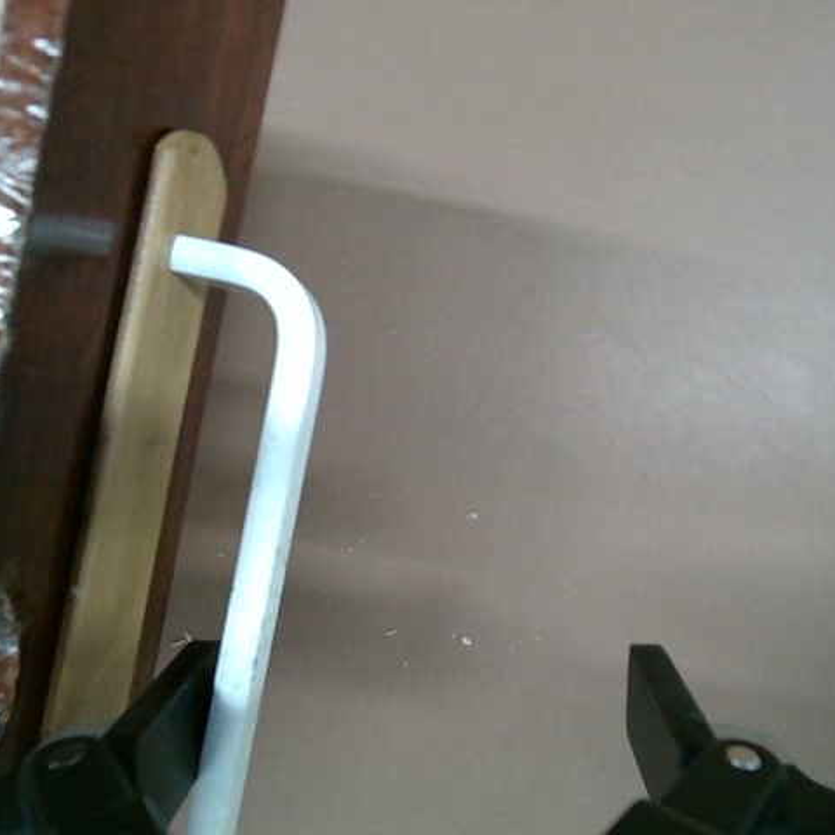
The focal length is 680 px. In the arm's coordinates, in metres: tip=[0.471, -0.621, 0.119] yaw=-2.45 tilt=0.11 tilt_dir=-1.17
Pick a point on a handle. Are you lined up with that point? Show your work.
Handle: pixel (267, 505)
Spot straight below the gripper: (439, 574)
Offset right in the image ~ -0.029 m
Offset up in the image ~ 0.047 m
Image right, in the arm's axes = (cos(yaw), sin(yaw)) = (cos(-2.45), sin(-2.45)) = (-0.770, -0.638)
Image up, in the arm's axes = (-sin(yaw), cos(yaw)) = (0.638, -0.770)
Move = offset right * image right + offset up * image up = -0.029 * (-0.770, -0.638) + 0.047 * (0.638, -0.770) = (0.052, -0.018) m
Goal = tip + move = (0.471, -0.621) + (0.052, -0.018) = (0.523, -0.639) m
Length of the move = sqrt(0.052**2 + (-0.018)**2) = 0.055 m
Lined up (within 0.02 m)? 0.055 >= 0.02, so no
